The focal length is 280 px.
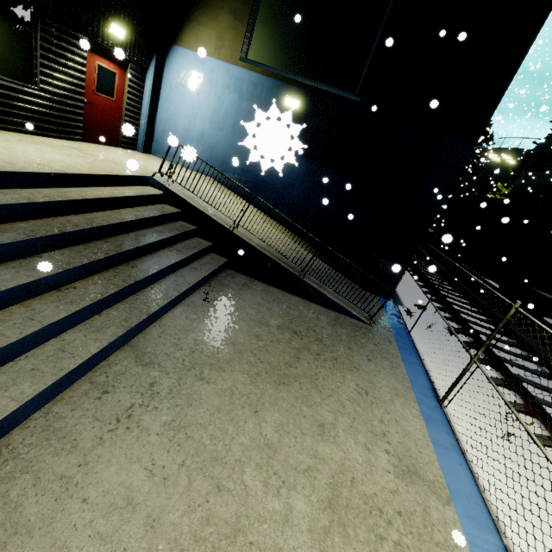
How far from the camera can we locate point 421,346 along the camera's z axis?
22.4 ft

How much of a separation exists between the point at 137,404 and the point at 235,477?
4.29 feet

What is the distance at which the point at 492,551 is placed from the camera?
2.89 m

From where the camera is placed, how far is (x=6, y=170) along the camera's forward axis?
388 centimetres

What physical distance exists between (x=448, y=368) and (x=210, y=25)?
11.7 metres

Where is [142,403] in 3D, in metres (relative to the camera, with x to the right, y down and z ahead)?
(-1.49, 1.42, 3.09)

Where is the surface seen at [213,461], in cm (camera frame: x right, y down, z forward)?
(-63, 187, 278)

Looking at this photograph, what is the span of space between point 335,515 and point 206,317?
3.28 meters

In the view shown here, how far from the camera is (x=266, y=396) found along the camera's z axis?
3756mm

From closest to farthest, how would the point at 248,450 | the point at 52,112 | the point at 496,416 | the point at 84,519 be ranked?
the point at 84,519, the point at 248,450, the point at 496,416, the point at 52,112

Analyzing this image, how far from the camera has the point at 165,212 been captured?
20.7ft

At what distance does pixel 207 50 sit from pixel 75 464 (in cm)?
1090

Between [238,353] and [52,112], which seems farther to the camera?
[52,112]

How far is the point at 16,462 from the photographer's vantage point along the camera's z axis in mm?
2268

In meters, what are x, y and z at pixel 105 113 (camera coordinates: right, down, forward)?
(-5.06, -4.83, 8.20)

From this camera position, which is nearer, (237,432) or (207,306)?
(237,432)

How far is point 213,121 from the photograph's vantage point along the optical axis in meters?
9.42

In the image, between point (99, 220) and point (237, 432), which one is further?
point (99, 220)

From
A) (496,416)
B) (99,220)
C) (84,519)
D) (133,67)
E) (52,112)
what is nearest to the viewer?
(84,519)

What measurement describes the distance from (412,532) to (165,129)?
11826 mm

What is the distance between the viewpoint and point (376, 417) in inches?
161

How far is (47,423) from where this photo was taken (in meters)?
2.59

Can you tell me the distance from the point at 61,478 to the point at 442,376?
6406 mm
